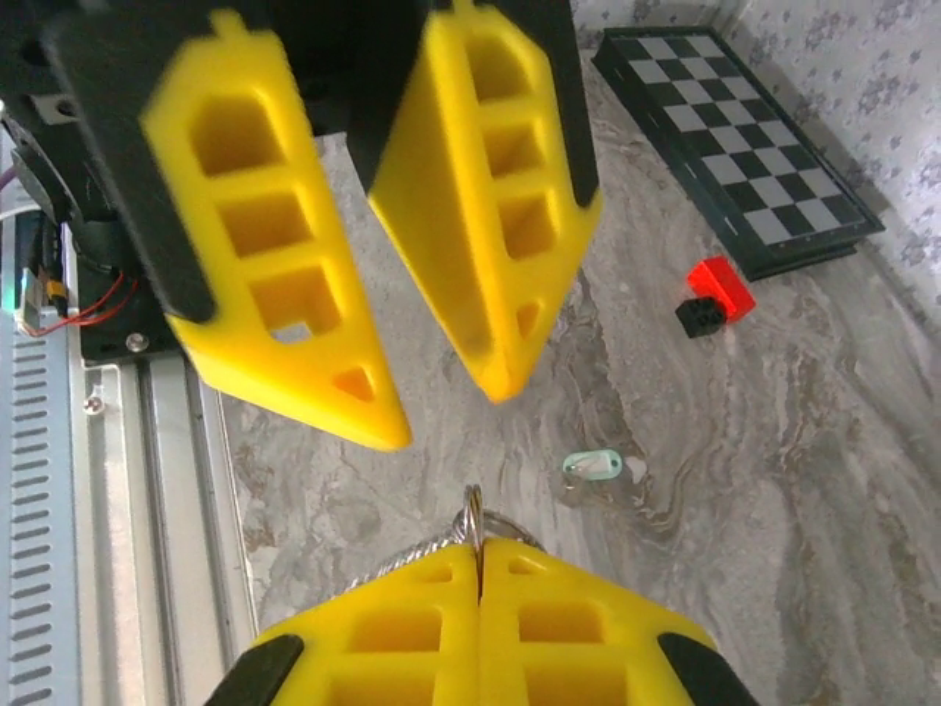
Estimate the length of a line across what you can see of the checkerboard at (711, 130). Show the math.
Real size: about 35.8 cm
Opposite edges: (625, 31), (822, 258)
Apparent size = sqrt((822 - 625)^2 + (258 - 31)^2) = 301 px
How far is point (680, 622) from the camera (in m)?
0.066
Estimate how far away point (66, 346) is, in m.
0.395
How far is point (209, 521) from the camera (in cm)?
36.2
